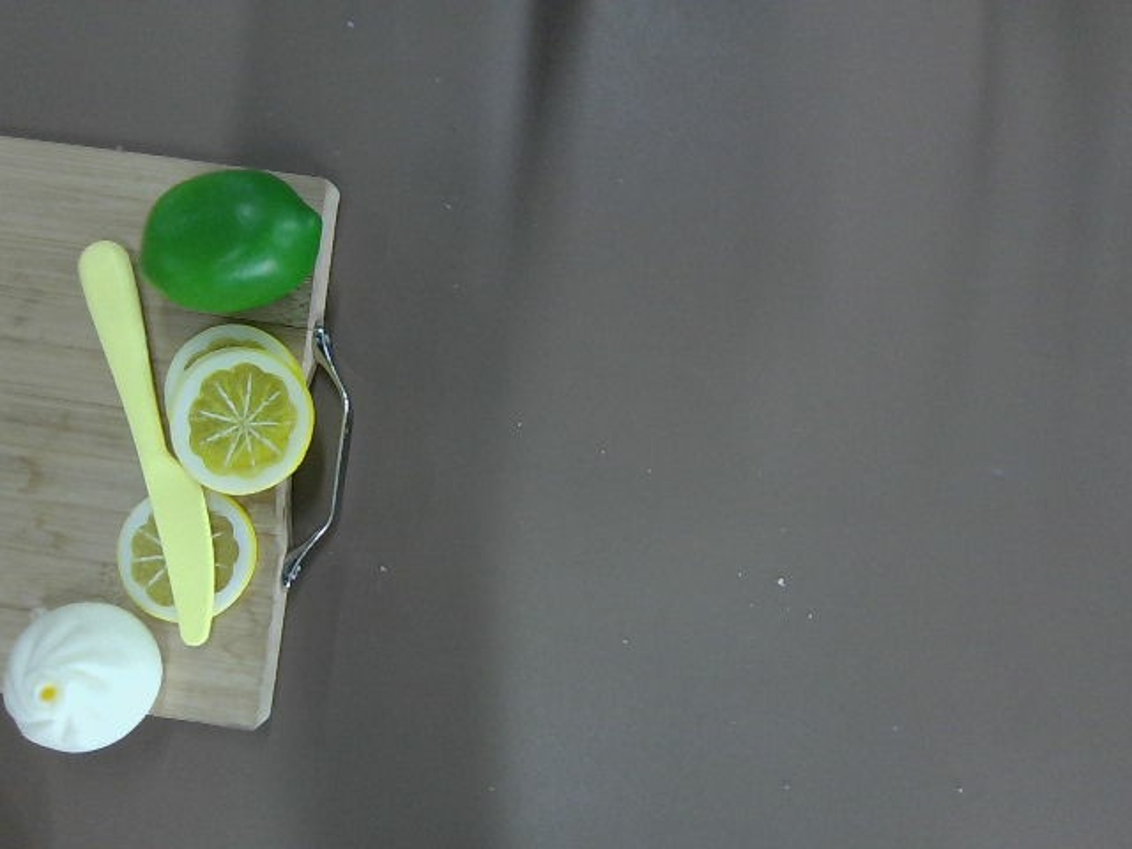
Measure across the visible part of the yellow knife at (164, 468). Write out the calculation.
Actual size ~ 16.7 cm
Opposite edges: (100, 243), (210, 627)
Size in the image = sqrt((210 - 100)**2 + (627 - 243)**2) = 399 px
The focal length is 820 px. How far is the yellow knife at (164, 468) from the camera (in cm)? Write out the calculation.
Depth = focal length * actual size / size in the image = 820 * 16.7 / 399 = 34.3 cm
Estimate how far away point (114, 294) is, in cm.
34.0
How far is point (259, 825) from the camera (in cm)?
36.7
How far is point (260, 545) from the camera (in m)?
0.349
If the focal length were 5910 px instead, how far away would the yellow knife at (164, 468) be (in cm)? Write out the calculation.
Depth = focal length * actual size / size in the image = 5910 * 16.7 / 399 = 247.4 cm
